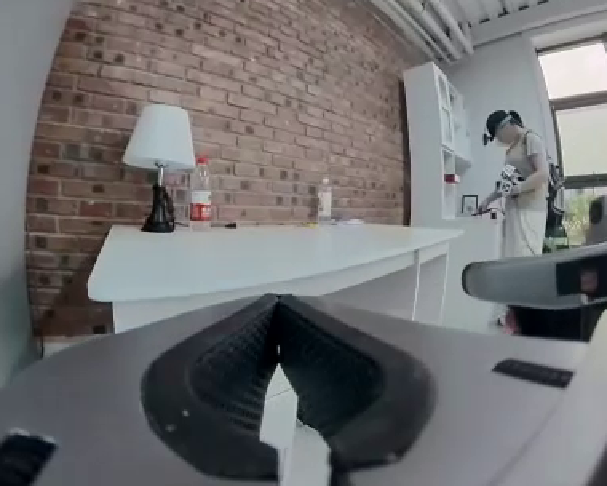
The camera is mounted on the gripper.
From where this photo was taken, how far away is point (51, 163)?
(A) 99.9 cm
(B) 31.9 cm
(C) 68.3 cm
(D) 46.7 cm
D
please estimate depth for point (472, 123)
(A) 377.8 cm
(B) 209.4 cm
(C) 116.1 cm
B
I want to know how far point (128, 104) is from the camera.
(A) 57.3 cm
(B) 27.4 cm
A
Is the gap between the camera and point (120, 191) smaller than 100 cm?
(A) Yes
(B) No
A
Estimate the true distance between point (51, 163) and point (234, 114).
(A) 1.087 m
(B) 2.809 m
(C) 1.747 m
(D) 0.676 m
D
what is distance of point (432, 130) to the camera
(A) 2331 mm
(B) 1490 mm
B
